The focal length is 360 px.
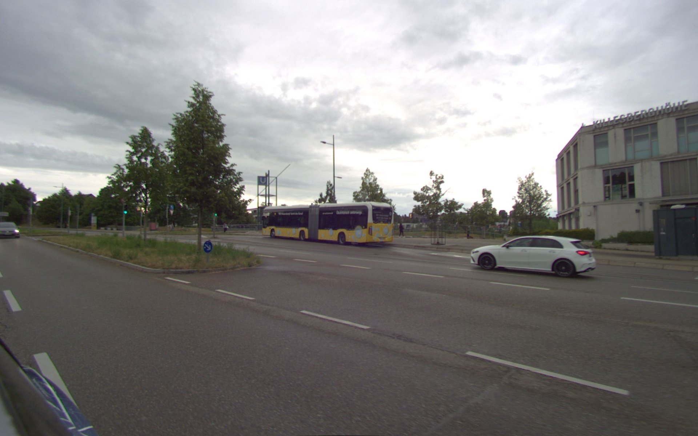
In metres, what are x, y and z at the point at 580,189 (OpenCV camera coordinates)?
(27.25, -3.09, 41.68)

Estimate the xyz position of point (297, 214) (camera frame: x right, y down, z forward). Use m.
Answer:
(-4.35, -0.16, 34.66)

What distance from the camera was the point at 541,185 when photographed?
31.8 m

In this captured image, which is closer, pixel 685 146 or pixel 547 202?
pixel 547 202

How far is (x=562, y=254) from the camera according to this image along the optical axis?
1287 cm

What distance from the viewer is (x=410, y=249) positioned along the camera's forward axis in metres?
26.8

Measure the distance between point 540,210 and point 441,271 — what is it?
71.3ft

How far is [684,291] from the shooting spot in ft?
31.3

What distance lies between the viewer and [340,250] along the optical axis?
2573cm

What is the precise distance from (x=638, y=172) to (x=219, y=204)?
41.8m

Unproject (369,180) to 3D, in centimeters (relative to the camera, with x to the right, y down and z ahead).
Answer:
(238, -329, 3366)

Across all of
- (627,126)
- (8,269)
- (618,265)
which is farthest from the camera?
(627,126)

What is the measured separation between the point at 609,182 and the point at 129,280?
150 feet

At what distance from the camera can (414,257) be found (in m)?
20.6

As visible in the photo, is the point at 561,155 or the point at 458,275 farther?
the point at 561,155

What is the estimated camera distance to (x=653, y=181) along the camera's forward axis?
118 ft

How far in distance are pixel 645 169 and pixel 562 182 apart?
1502cm

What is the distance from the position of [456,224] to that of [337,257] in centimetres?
4868

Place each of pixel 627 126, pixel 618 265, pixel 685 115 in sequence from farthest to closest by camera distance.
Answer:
pixel 627 126 → pixel 685 115 → pixel 618 265

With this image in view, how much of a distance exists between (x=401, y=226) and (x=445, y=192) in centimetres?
1350

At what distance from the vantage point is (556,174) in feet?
182

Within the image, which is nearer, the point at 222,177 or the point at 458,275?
the point at 458,275

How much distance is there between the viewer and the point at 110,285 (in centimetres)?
931
